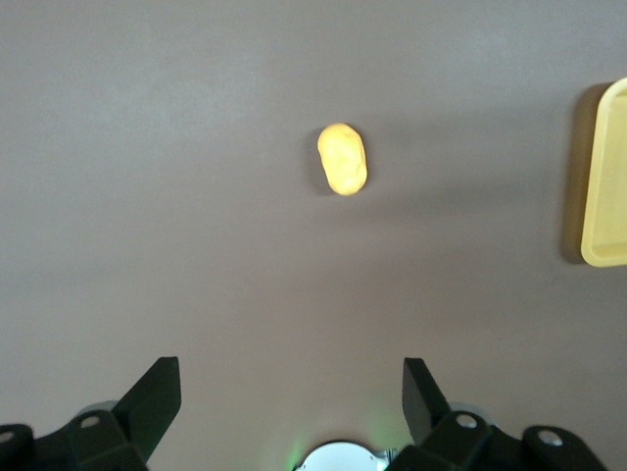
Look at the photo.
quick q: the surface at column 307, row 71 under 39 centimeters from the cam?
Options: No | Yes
No
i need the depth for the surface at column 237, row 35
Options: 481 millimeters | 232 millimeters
481 millimeters
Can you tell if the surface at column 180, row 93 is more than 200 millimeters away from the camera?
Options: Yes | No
Yes
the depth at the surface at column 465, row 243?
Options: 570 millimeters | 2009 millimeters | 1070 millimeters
570 millimeters
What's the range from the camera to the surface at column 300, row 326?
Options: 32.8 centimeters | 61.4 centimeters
61.4 centimeters
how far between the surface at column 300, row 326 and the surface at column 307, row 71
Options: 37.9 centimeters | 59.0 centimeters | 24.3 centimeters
37.9 centimeters
